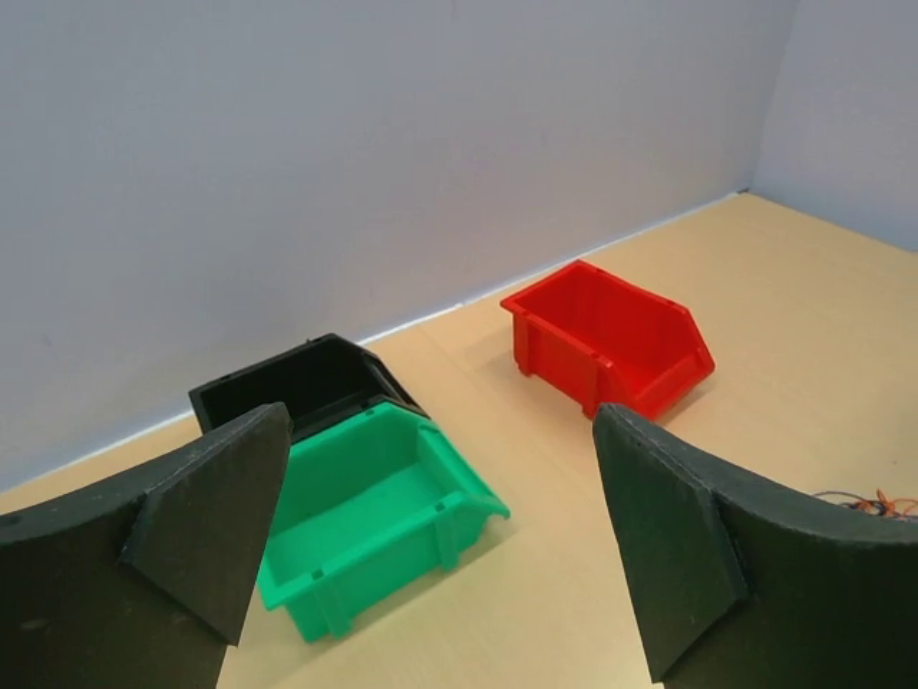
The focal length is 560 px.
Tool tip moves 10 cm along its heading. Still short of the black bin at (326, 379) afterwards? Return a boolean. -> true
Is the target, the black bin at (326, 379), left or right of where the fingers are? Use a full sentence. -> In this image, the black bin at (326, 379) sits on the gripper's left.
